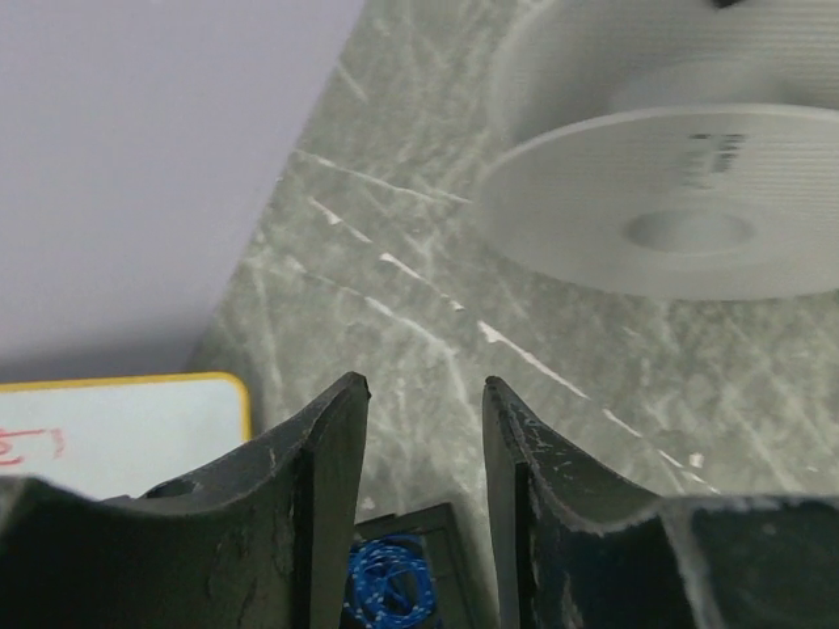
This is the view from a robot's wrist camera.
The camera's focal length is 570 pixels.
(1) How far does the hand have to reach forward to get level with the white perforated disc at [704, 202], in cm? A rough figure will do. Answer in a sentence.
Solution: Measured along the approach axis, the fingertips are short of the white perforated disc at [704, 202] by 9 cm.
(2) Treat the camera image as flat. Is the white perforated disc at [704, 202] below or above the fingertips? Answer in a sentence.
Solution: In the camera image, the white perforated disc at [704, 202] is above the fingertips.
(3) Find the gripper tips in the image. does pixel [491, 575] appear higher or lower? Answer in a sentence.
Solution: Pixel [491, 575] is lower in the image.
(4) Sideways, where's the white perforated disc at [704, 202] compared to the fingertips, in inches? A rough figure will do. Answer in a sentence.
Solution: The off-center distance of the white perforated disc at [704, 202] from the gripper centerline is 4 in to the right.
